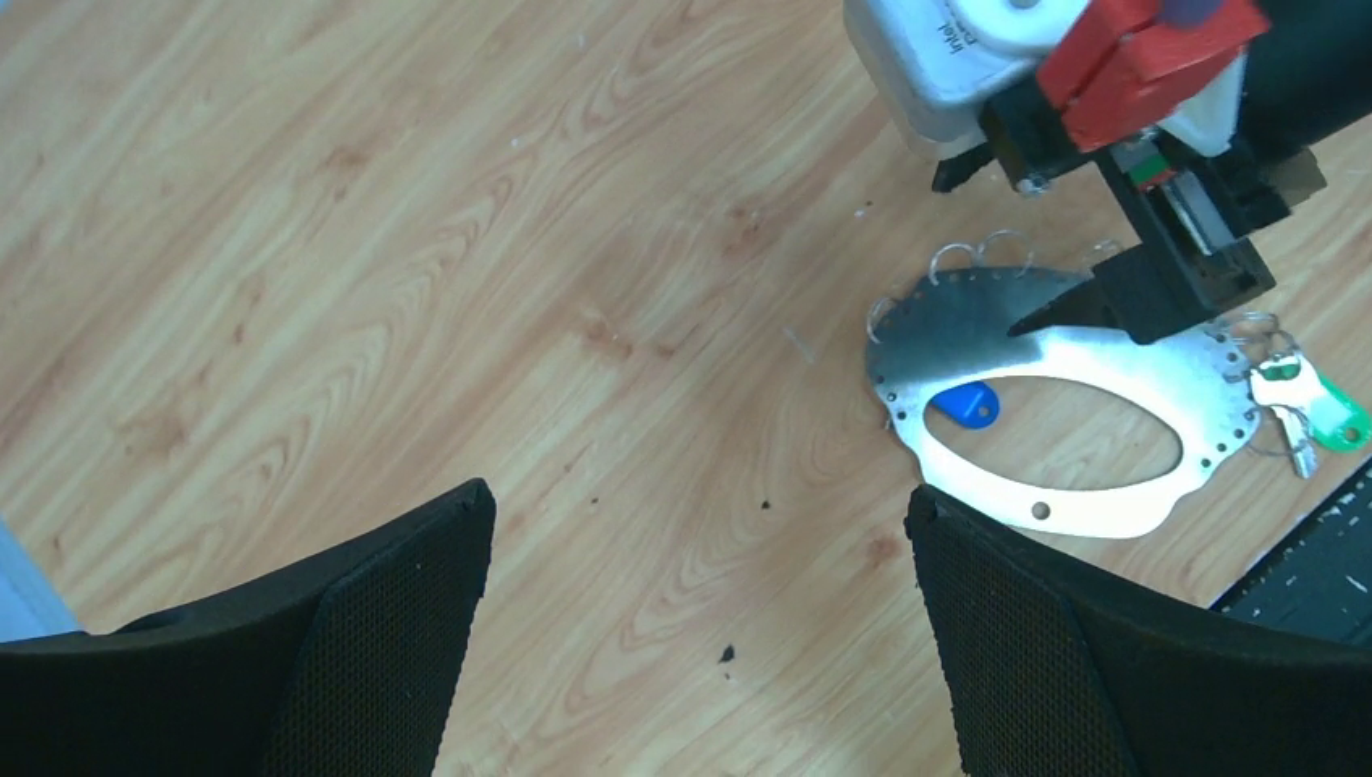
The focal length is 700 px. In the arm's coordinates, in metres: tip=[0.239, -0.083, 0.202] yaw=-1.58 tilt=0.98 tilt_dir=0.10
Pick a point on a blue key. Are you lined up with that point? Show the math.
Blue key: at (969, 403)
Going straight down, the gripper lands at: (762, 472)
Offset right in the picture ≈ 0.096 m
Offset up in the picture ≈ 0.034 m
Picture right, in the arm's axes = (cos(yaw), sin(yaw)) = (cos(-1.58), sin(-1.58)) = (-0.009, -1.000)
Picture up, in the arm's axes = (-sin(yaw), cos(yaw)) = (1.000, -0.009)
Move = offset right × picture right + offset up × picture up = 0.096 × (-0.009, -1.000) + 0.034 × (1.000, -0.009) = (0.033, -0.096) m
Goal = tip + move = (0.239, -0.083) + (0.033, -0.096) = (0.272, -0.179) m
Distance to move = √(0.033² + (-0.096)²) = 0.102 m
Lined up (within 0.02 m)? 0.102 ≥ 0.02, so no
